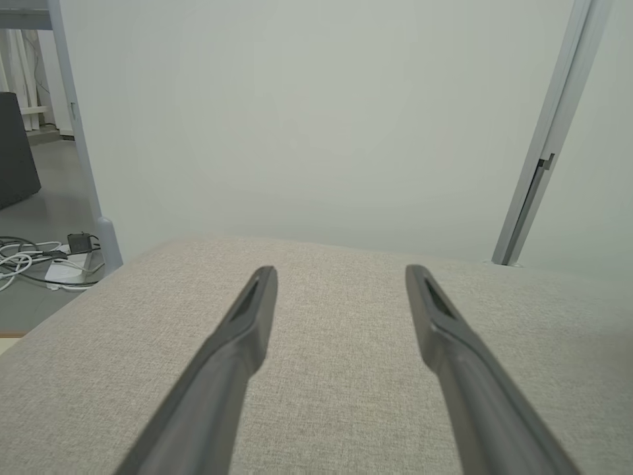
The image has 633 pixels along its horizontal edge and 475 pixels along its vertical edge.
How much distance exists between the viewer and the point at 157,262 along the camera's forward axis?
1.434 feet

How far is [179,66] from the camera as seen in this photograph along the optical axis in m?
0.675

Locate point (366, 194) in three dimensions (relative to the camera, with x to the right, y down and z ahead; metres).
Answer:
(0.114, -0.094, 0.725)

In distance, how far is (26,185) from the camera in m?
1.603

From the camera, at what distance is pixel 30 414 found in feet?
0.744

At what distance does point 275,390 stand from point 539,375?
0.724 ft

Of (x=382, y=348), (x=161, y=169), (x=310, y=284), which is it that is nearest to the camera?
(x=382, y=348)

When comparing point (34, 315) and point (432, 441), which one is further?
point (34, 315)

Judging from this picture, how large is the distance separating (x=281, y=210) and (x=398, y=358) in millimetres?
550

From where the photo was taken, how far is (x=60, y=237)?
1.294 metres

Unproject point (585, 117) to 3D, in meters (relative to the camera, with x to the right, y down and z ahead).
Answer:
(0.537, -0.244, 0.594)

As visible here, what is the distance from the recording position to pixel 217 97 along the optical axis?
689 mm

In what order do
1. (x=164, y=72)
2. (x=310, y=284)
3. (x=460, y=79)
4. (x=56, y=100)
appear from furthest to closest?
(x=56, y=100), (x=164, y=72), (x=460, y=79), (x=310, y=284)

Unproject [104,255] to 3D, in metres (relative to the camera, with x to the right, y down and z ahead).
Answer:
(-0.551, 0.049, 0.888)

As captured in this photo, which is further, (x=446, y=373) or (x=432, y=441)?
(x=432, y=441)

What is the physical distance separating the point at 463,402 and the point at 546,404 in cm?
24.1

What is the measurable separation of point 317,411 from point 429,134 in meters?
0.594

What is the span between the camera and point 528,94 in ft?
1.952

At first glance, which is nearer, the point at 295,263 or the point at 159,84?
the point at 295,263

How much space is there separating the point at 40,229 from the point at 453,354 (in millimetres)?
1684

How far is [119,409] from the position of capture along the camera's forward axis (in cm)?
22.9

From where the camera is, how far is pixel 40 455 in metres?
0.200

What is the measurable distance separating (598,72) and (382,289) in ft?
2.058
